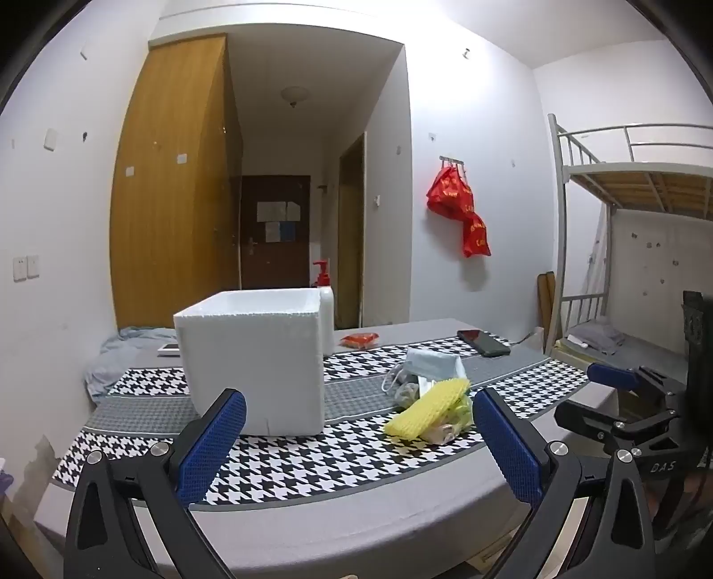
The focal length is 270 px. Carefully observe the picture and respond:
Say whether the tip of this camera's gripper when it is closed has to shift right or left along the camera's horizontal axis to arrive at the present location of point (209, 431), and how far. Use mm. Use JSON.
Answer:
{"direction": "left", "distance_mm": 51}

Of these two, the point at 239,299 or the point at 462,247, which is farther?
the point at 462,247

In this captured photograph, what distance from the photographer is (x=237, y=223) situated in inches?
136.54

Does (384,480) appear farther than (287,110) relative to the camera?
No

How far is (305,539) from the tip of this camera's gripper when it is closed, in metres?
0.172

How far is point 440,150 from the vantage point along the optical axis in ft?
4.976

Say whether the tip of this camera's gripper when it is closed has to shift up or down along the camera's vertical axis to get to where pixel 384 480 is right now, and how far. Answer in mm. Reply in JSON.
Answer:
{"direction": "down", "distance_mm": 143}

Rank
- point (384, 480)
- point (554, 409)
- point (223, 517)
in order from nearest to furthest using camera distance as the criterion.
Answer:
point (223, 517) < point (384, 480) < point (554, 409)

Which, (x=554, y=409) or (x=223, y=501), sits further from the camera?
(x=554, y=409)

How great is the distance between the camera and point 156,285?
1258 millimetres

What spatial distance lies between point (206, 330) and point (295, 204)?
3928 mm

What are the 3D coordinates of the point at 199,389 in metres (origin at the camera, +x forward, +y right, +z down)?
(0.285, -0.194, 0.096)

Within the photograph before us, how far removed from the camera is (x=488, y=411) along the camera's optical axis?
9.5 centimetres

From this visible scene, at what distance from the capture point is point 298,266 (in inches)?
157.75

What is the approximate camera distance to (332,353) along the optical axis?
23.10 inches

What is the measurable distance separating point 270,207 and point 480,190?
3.008m

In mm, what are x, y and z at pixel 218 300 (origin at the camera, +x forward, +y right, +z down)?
(373, -209, -14)

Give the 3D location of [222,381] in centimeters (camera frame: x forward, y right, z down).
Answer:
(29.0, -16.1, 8.5)

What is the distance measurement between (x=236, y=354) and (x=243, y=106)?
3146 millimetres

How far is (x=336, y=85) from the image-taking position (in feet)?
6.428

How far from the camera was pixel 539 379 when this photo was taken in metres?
0.438

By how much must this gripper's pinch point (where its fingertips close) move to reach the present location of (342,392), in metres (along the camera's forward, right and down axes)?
(0.303, -0.026, 0.100)

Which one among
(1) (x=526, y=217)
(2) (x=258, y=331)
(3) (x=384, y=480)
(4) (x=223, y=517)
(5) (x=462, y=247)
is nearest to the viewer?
(4) (x=223, y=517)

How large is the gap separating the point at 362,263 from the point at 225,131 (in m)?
1.768

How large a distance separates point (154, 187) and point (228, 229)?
1570 millimetres

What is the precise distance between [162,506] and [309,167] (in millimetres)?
4334

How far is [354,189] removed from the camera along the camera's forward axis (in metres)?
2.868
